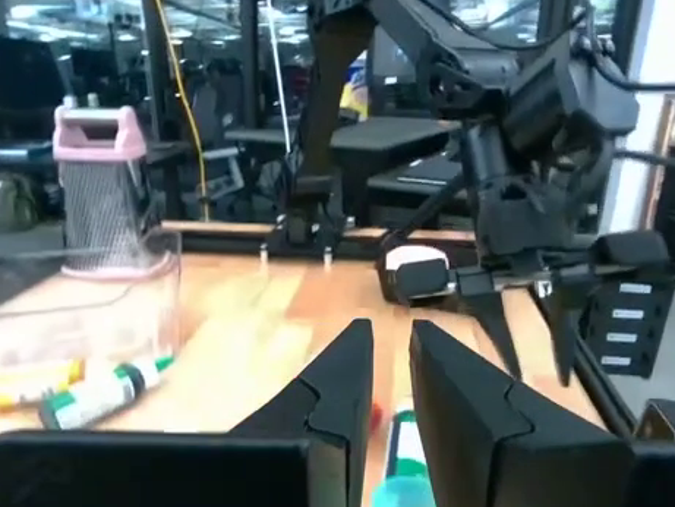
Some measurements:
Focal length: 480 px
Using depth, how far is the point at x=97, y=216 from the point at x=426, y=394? About 71.5 cm
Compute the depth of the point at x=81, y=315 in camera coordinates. About 44.7 cm
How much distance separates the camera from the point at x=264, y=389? About 46.4 cm
